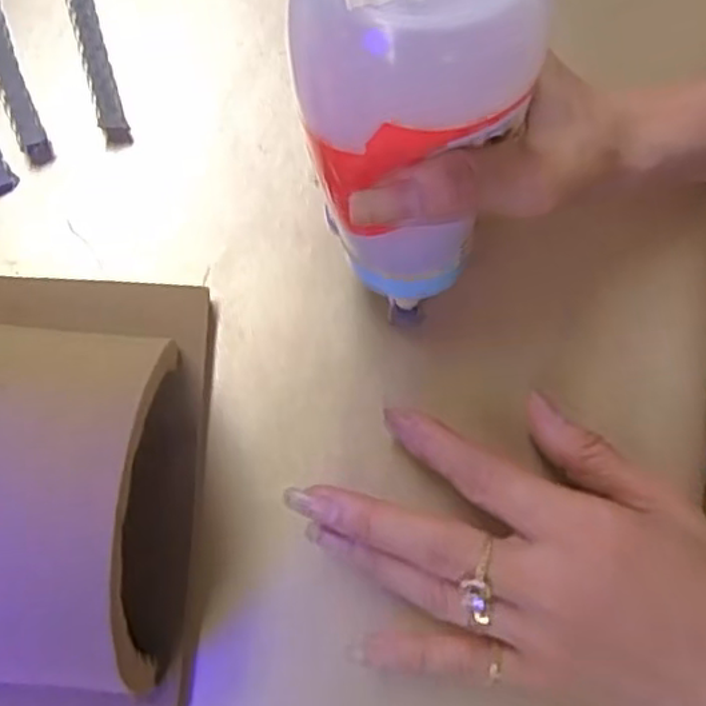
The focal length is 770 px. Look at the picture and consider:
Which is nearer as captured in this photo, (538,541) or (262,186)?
(538,541)

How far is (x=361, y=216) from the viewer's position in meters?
0.22

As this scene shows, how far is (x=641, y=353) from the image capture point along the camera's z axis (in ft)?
1.12

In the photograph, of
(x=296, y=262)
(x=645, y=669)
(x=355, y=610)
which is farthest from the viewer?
(x=296, y=262)

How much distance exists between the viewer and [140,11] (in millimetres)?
339

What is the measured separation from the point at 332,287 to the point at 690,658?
0.17 m

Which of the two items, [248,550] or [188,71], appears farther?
[188,71]

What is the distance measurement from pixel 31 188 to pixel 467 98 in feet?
0.69

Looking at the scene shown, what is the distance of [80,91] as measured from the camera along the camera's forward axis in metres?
0.33

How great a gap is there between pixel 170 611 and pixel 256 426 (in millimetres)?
73

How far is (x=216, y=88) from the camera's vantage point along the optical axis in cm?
33.7

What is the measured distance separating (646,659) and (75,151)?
0.936 feet

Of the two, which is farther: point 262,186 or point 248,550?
point 262,186

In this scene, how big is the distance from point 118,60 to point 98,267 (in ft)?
0.33

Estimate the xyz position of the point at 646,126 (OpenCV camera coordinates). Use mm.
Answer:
(101, -81, 280)

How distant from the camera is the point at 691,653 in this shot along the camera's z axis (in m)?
0.26

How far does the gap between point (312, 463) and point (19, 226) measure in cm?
15.9

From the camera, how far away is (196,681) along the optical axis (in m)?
0.28

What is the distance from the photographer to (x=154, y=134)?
0.33 meters

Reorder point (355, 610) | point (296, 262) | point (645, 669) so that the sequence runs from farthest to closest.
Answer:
point (296, 262) > point (355, 610) > point (645, 669)

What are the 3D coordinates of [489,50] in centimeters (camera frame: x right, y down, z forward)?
(3.2, -7.4, 18.6)

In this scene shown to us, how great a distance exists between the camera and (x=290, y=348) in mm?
313

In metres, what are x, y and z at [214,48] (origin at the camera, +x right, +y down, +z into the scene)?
(-0.064, -0.141, 0.339)
